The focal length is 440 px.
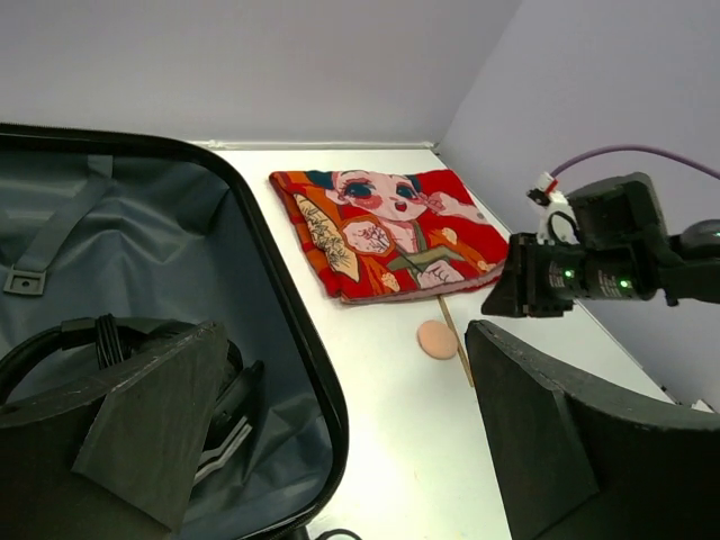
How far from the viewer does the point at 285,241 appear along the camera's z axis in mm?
625

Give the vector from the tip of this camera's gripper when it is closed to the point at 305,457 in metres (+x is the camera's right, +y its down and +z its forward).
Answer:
(-0.039, 0.125, 0.194)

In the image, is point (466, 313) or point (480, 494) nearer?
point (480, 494)

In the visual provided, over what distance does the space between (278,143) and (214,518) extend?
65.3 centimetres

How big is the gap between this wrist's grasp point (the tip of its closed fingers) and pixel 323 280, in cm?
44.6

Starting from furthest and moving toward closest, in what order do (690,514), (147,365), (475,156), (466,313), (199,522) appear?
(475,156)
(466,313)
(199,522)
(147,365)
(690,514)

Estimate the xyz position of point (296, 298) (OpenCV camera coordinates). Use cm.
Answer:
(-6.1, 2.0, 40.6)

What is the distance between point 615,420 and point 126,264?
49.5cm

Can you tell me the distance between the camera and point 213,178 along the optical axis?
50.6 cm

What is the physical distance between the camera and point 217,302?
488 millimetres

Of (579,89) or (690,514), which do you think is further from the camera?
(579,89)

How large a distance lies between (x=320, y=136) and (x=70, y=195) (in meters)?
0.499

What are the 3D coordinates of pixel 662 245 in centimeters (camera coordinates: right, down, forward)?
(26.8, -2.7, 39.1)

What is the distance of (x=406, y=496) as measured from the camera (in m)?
0.442

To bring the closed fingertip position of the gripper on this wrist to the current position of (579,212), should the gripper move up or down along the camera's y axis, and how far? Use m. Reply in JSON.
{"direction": "up", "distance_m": 0.079}

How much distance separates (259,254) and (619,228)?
1.146 ft

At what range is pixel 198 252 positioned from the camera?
528mm

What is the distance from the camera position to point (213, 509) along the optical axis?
35.3 cm

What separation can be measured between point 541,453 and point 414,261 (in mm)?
588

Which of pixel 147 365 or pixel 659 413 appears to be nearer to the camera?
pixel 659 413

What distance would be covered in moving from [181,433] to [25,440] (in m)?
0.054

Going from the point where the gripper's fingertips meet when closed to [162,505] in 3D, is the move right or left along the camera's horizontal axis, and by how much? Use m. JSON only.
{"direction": "left", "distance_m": 0.041}

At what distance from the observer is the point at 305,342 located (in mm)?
385

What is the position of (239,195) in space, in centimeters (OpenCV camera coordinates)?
(-13.6, -8.9, 48.3)

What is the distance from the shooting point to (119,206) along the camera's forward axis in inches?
18.96

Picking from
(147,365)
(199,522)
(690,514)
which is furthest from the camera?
(199,522)

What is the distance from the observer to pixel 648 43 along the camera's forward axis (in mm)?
707
